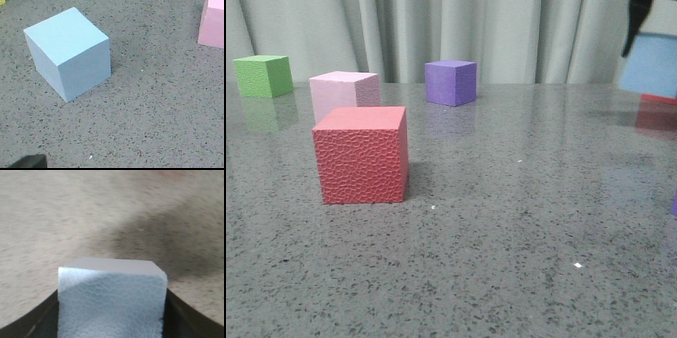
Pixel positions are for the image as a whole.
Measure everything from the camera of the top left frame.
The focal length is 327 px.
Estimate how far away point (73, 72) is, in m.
0.325
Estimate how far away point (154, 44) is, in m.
0.413
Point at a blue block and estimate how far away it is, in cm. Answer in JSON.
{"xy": [68, 53], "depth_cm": 31.1}
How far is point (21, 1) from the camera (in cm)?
43.7
